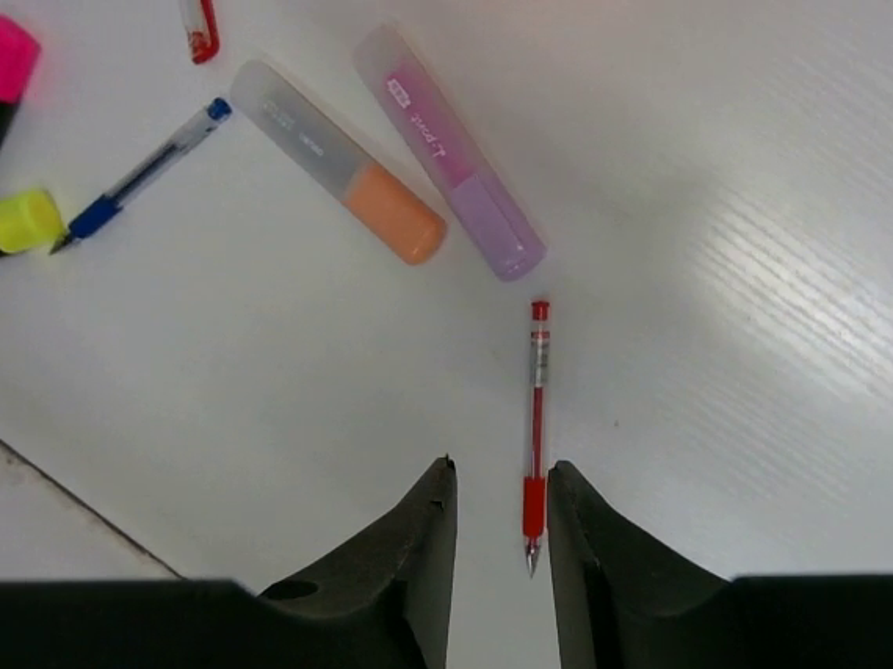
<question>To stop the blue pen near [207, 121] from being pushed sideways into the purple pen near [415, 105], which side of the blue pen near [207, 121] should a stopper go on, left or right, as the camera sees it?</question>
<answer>right</answer>
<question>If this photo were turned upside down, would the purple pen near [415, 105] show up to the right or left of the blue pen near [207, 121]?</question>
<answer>left</answer>
